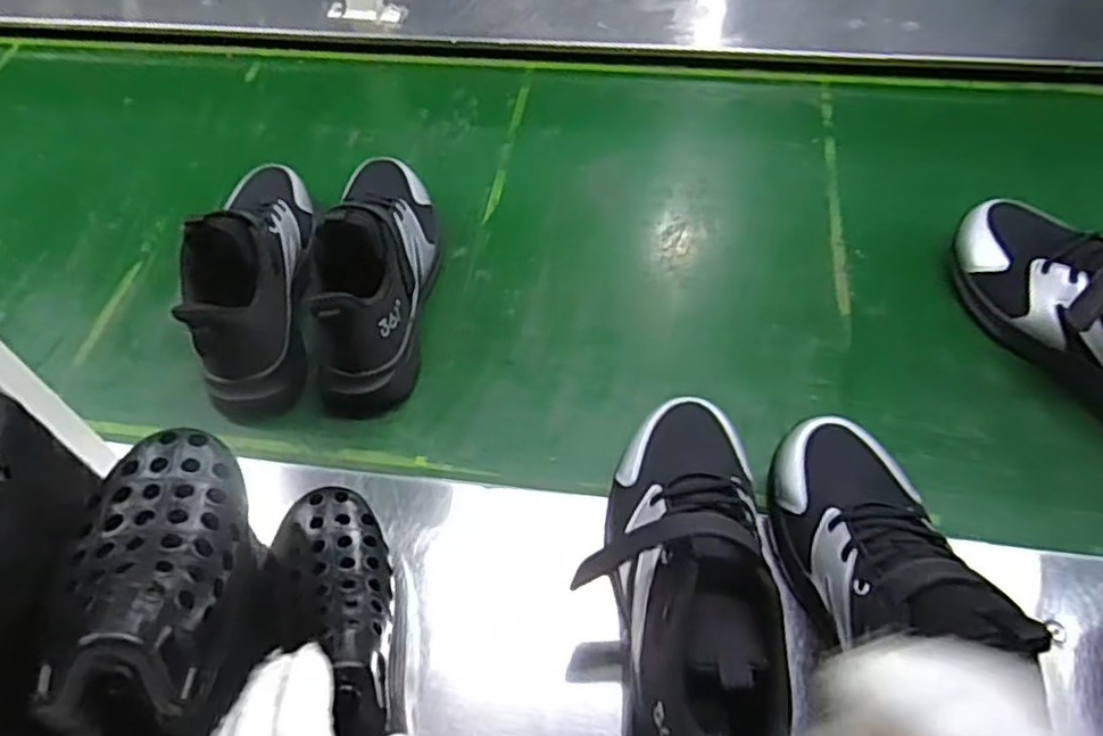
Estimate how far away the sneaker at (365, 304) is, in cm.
62.9
